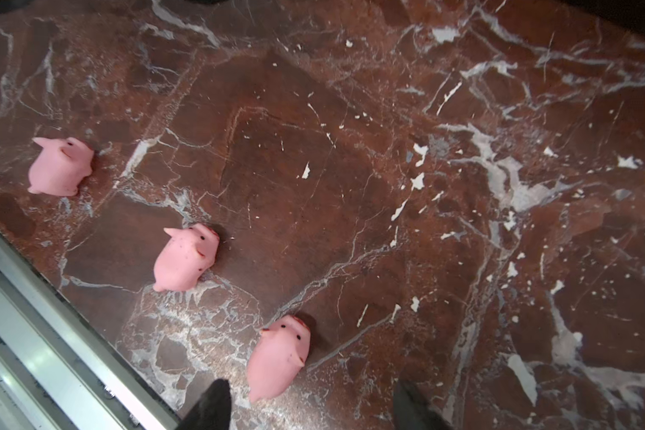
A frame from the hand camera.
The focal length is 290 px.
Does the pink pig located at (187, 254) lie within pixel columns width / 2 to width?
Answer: no
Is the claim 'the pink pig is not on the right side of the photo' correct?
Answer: yes
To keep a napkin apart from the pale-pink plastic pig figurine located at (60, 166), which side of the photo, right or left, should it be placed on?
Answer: right
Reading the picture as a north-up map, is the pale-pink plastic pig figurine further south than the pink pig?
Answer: no
